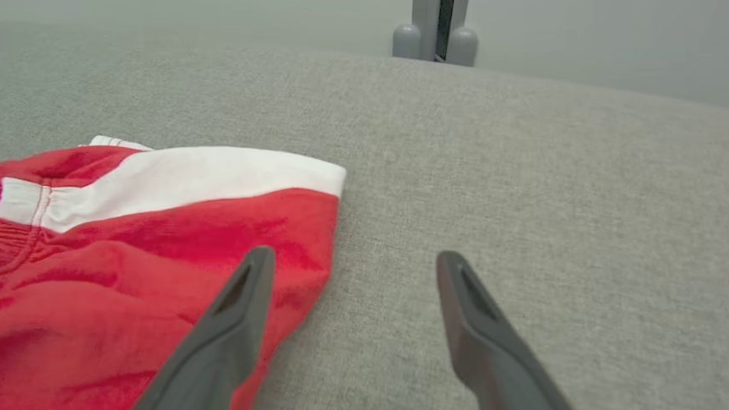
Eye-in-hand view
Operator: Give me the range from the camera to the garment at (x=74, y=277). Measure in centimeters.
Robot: 13.9 centimetres
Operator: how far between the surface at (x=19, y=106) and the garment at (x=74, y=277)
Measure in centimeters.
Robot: 22.7 centimetres
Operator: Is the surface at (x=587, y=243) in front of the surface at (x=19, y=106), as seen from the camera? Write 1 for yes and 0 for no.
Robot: 1
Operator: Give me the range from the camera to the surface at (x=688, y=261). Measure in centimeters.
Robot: 18.4 centimetres
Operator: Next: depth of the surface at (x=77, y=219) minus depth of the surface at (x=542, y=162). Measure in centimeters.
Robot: -6.1 centimetres
